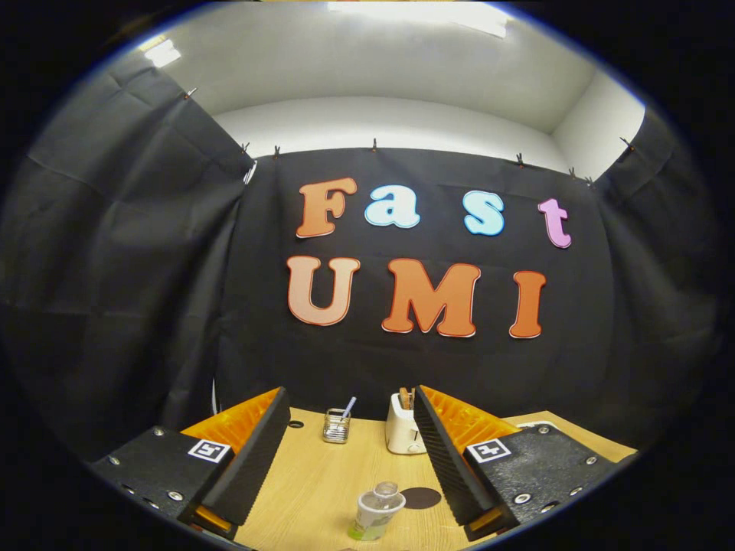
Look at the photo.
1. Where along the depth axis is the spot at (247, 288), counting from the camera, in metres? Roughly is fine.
0.95 metres
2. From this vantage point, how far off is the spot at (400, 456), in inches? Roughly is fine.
19 inches
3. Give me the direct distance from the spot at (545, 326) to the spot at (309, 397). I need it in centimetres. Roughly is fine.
98 centimetres
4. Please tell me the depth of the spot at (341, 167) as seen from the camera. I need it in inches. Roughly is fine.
44 inches
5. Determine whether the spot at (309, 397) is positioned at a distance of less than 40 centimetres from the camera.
no
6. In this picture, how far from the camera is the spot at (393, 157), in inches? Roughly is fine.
44 inches
